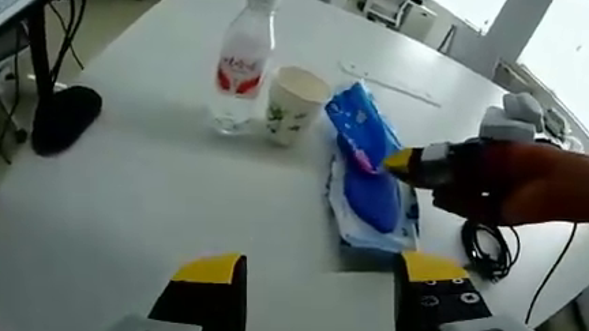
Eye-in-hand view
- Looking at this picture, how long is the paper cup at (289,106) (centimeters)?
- Roughly 9.3 cm.
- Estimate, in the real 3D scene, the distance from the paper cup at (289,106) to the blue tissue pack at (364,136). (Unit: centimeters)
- Roughly 11.9 cm.
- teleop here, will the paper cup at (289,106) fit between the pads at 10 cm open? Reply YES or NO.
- YES.
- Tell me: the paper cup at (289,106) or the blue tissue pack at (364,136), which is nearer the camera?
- The paper cup.
